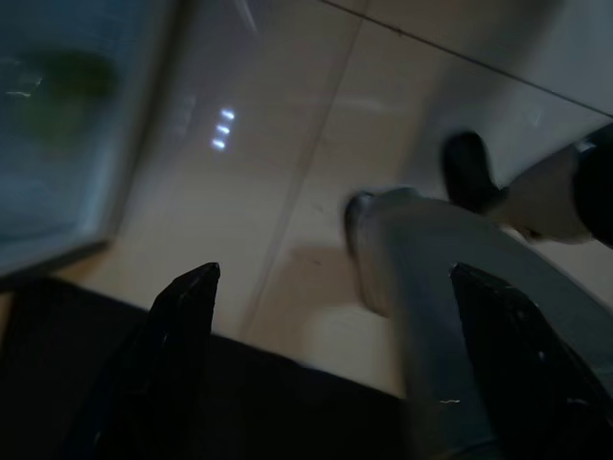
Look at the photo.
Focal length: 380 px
distance camera to the spot at <521, 103>: 57 centimeters.
distance camera to the spot at <202, 335>: 10 centimeters.
distance camera to the spot at <516, 107>: 58 centimeters.
distance camera to the spot at <238, 232>: 61 centimeters.
distance camera to the spot at <471, 321>: 10 centimeters.
distance camera to the spot at <286, 365>: 66 centimeters.
